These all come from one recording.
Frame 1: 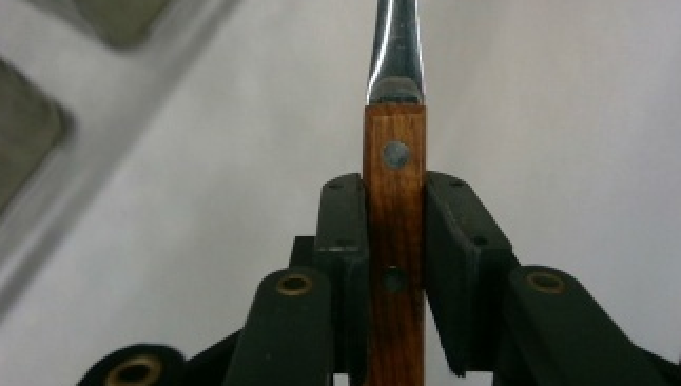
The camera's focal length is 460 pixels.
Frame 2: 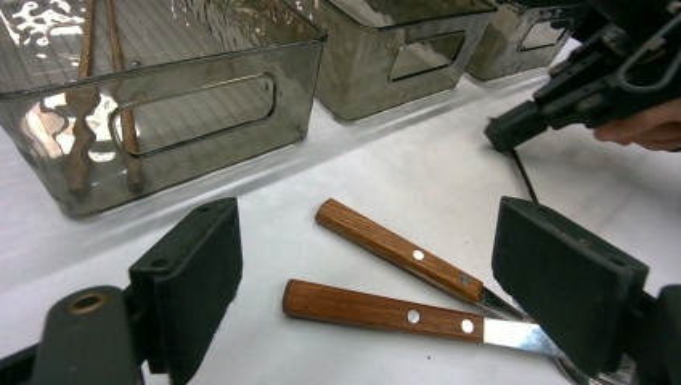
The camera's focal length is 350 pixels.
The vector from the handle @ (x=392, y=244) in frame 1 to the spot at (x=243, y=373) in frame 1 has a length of 1.8 inches.
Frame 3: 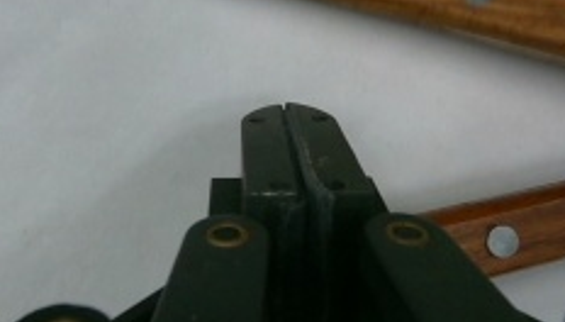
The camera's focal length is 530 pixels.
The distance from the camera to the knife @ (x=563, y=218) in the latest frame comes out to 4.2 inches.
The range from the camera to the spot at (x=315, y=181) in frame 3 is 3.0 inches.
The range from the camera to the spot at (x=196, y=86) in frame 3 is 4.5 inches.
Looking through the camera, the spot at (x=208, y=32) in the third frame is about 4.6 inches away.
